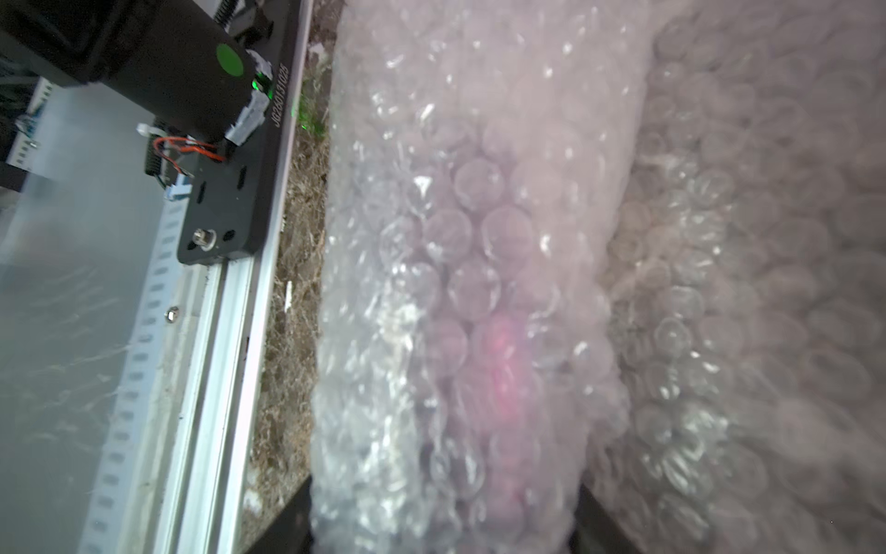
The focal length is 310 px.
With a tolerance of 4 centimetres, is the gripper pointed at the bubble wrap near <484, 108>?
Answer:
No
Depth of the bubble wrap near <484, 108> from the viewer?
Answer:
6.5 centimetres
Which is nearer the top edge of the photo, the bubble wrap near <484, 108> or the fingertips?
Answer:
The bubble wrap near <484, 108>
